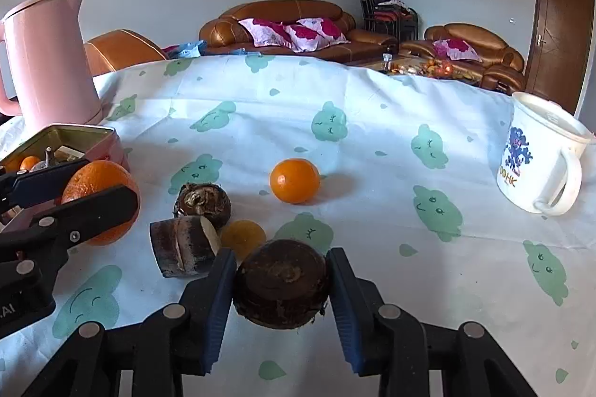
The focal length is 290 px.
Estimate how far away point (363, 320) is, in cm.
7.3
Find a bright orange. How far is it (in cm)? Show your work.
Pixel: (294, 178)
Edge pixels: (269, 181), (320, 181)
Size in pixels = 320 − 269 = 51 px
Real size ≈ 3.9 cm
Distance = focal length × real size ÷ size in pixels = 290 × 3.9 ÷ 51 = 22.2 cm
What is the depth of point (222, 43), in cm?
228.6
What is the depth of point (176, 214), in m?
0.200
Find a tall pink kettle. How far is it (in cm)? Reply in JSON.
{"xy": [52, 80], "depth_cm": 30.3}
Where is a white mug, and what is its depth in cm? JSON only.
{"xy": [529, 169], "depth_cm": 19.6}
